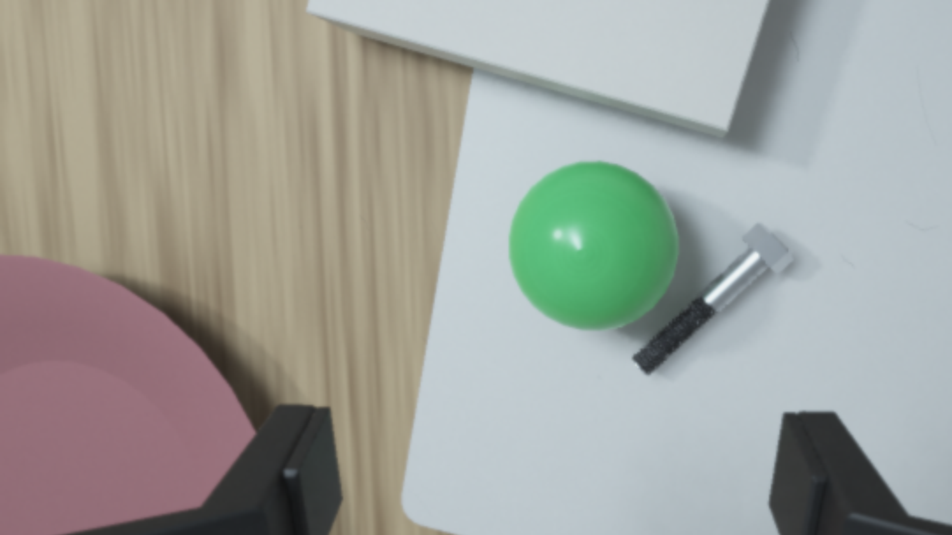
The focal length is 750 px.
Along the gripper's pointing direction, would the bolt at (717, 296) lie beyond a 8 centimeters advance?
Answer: yes
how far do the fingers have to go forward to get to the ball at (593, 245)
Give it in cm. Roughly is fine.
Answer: roughly 11 centimeters
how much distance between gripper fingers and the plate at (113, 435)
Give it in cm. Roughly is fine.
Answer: roughly 28 centimeters
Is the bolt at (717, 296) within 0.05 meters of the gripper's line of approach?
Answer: no
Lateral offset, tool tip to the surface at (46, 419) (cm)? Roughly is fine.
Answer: left 22 centimeters
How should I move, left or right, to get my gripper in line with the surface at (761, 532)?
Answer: right
